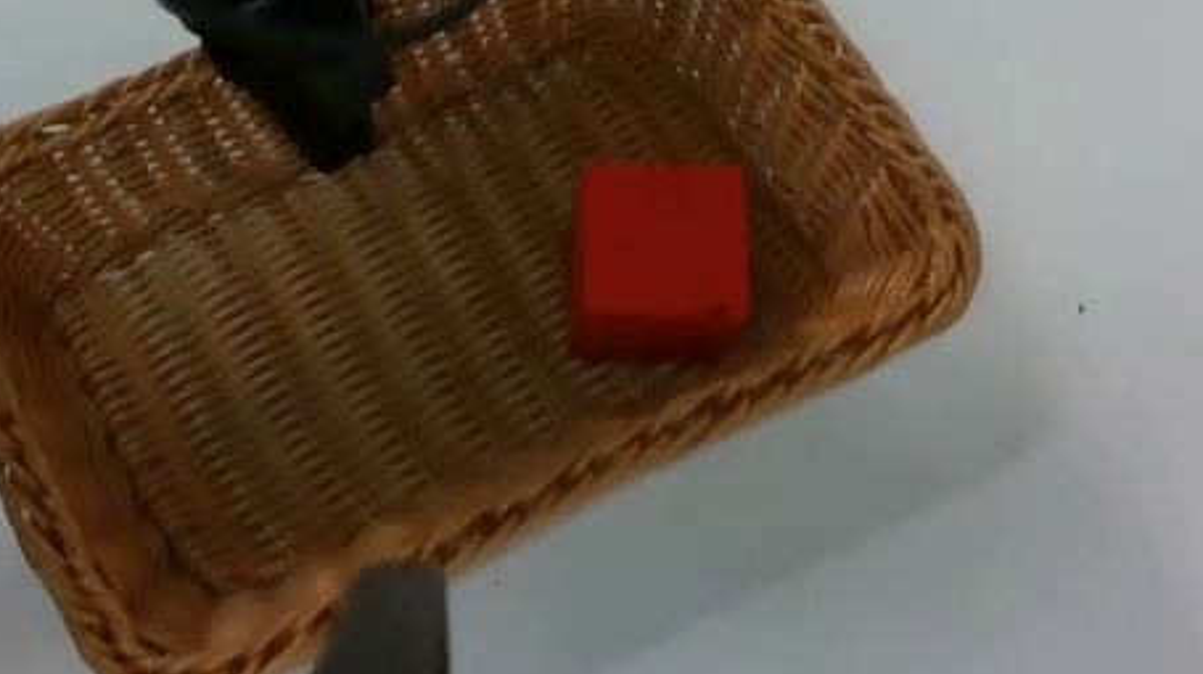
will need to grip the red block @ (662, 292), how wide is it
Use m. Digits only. 0.054
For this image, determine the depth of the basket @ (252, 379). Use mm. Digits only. 535
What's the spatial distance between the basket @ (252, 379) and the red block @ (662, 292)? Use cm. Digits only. 14.1
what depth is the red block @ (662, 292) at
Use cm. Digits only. 48.7
